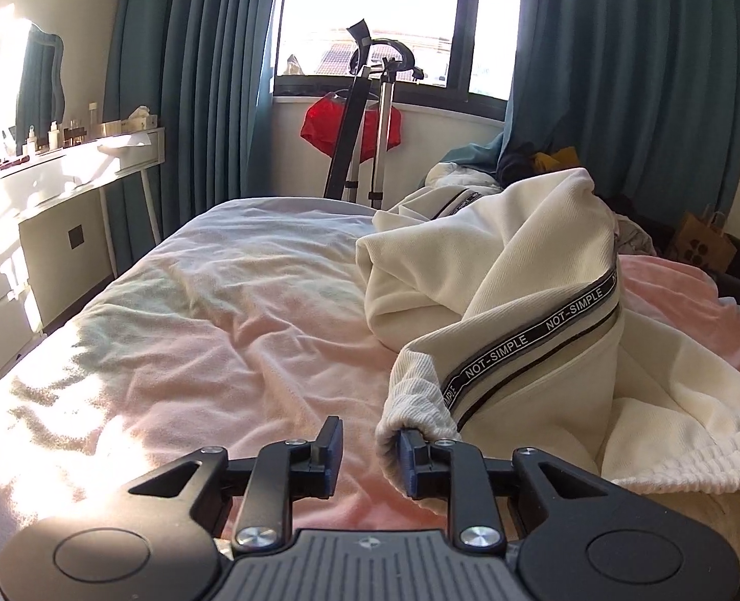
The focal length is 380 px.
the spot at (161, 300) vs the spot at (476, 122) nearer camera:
spot at (161, 300)
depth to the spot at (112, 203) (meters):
1.5
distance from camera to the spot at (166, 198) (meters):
1.5
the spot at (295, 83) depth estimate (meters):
1.4
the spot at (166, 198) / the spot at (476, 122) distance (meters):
1.4
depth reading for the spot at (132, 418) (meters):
0.2
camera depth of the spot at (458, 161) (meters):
1.3
